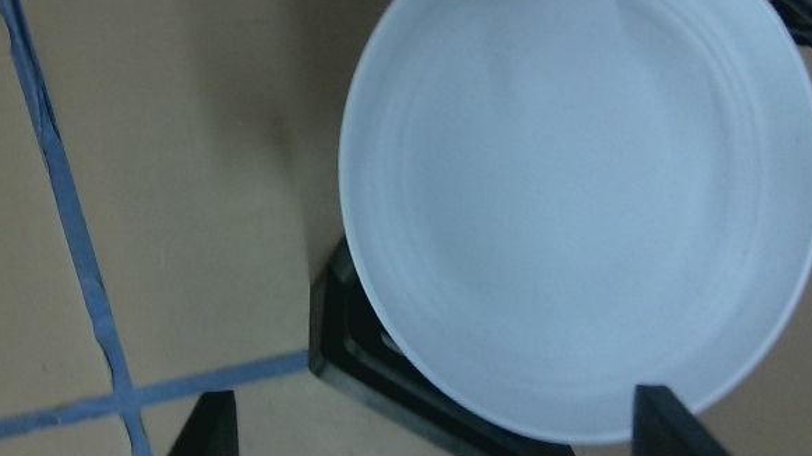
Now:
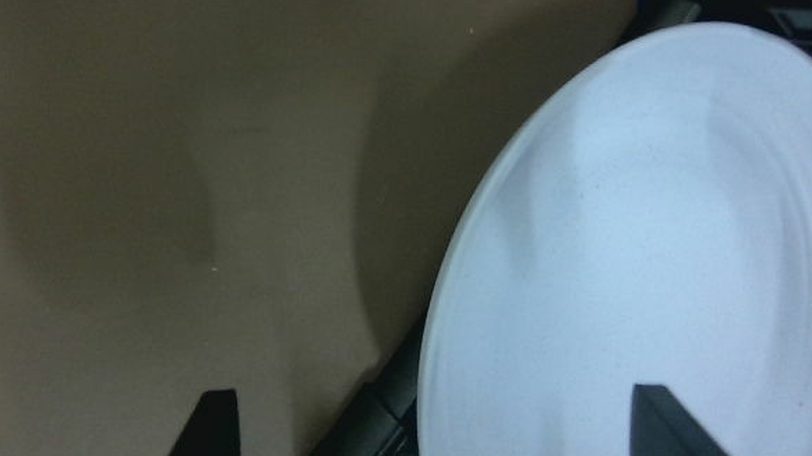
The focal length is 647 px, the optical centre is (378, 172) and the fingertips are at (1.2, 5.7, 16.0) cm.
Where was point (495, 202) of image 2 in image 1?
[398, 55]
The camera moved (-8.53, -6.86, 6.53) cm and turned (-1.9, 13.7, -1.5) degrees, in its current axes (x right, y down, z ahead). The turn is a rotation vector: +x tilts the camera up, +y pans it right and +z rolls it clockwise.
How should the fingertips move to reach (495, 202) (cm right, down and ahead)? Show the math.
Same point in image 1: (398, 55)
Lens distortion: small
Without the rotation = (398, 55) rotated by (1.9, -13.7, 1.5) degrees = (244, 28)
Parallax in x = 244 - 495 = -251 px
Pixels from centre = 244 - 378 = -134 px
Depth = (focal length × move right - pixels from centre × move ahead) / parallax = (647 × (-8.53) - (-134) × 6.53) / (-251) = (-5518.91 - (-875.02)) / (-251) = -4643.89 / (-251) = 18.5 cm
Right of the camera = (x - centre x) × depth / focal length = (495 - 378) × 18.5 / 647 = 3.3 cm
Down from the camera = (y - centre y) × depth / focal length = (202 - 172) × 18.5 / 647 = 0.9 cm
Offset = (right, down, depth) - fingertips = (3.3, 0.9, 18.5) - (1.2, 5.7, 16.0) = (2.1, -4.8, 2.5) cm
If I closed now, would that point be between the fingertips? no
